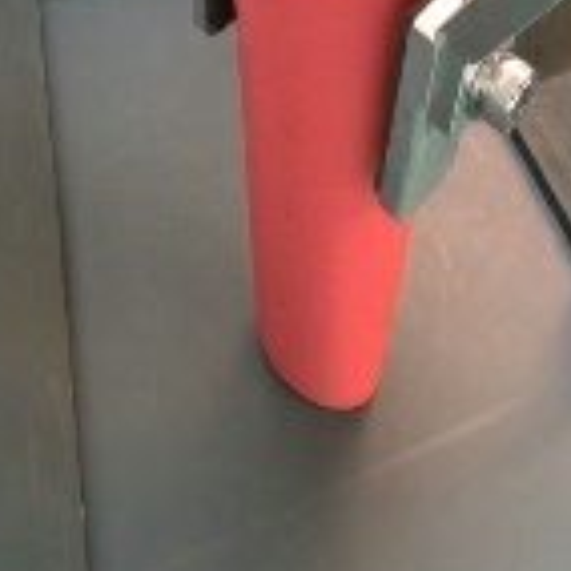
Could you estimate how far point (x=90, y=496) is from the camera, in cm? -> 23.0 centimetres.
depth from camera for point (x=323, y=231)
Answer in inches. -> 6.9 inches.
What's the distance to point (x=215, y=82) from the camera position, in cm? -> 31.0 centimetres.
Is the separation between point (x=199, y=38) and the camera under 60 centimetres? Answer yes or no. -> Yes.
